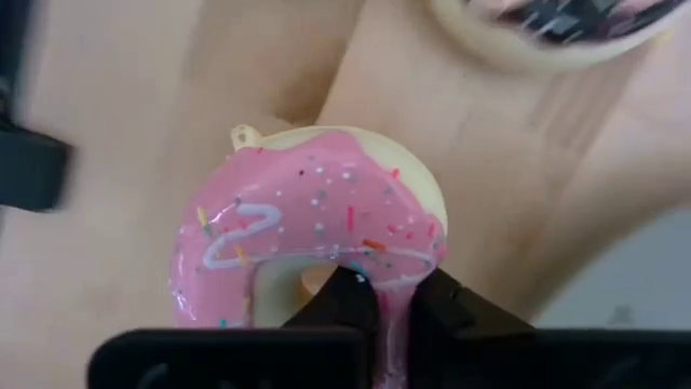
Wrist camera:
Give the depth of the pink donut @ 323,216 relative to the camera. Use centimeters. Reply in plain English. Close to 8 cm.
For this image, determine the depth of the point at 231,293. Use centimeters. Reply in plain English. 9 cm.
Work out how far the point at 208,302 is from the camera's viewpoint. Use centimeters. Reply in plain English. It's about 9 cm away.
